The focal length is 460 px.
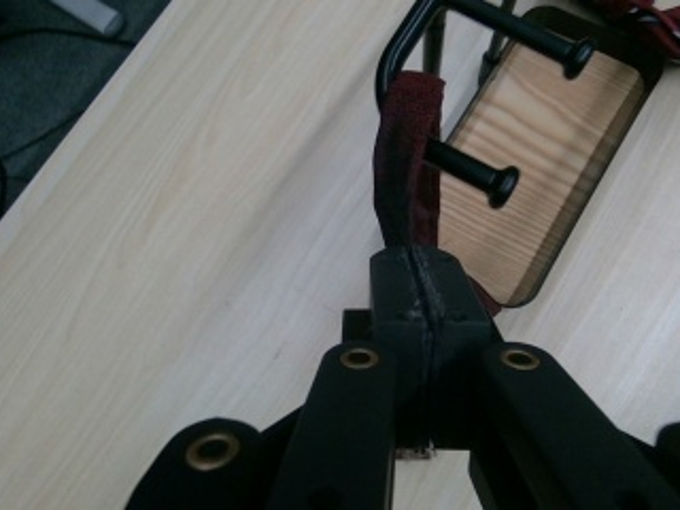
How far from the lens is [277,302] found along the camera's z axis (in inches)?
13.02

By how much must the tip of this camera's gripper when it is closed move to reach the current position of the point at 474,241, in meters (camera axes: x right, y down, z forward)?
(0.073, -0.017, 0.191)

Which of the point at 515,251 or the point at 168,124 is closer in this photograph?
the point at 515,251

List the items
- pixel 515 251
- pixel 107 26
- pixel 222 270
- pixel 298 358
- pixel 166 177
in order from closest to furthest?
pixel 515 251 < pixel 298 358 < pixel 222 270 < pixel 166 177 < pixel 107 26

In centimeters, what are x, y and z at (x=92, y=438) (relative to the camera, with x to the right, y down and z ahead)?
(-17.6, 13.1, 33.9)

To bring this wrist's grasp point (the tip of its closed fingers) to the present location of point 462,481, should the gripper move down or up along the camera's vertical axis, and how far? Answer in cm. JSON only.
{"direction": "down", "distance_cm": 13.5}

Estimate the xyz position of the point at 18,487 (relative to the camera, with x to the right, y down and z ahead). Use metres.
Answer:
(-0.230, 0.167, 0.343)

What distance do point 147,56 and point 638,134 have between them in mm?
391

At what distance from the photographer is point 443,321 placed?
0.267 ft

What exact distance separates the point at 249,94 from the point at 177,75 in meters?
0.068

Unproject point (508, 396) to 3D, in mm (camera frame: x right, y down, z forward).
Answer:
(24, 20, 64)

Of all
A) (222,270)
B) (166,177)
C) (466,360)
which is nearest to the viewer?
(466,360)

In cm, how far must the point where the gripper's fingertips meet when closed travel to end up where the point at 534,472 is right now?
6.1

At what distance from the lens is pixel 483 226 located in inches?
11.99

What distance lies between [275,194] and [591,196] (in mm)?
224

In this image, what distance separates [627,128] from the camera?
29.3 centimetres

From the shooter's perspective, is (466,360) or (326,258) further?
(326,258)

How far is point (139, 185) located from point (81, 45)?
3.724 feet

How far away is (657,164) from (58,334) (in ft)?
1.478

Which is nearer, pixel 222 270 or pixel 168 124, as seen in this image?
pixel 222 270

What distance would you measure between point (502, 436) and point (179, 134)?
36.7 centimetres

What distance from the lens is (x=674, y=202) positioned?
0.293 metres

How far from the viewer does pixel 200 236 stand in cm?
35.3

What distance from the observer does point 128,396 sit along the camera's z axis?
0.339m

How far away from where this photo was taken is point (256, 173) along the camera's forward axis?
35.5cm

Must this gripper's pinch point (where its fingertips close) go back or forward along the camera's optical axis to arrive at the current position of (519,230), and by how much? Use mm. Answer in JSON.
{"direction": "forward", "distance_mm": 187}

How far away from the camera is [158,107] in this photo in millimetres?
386
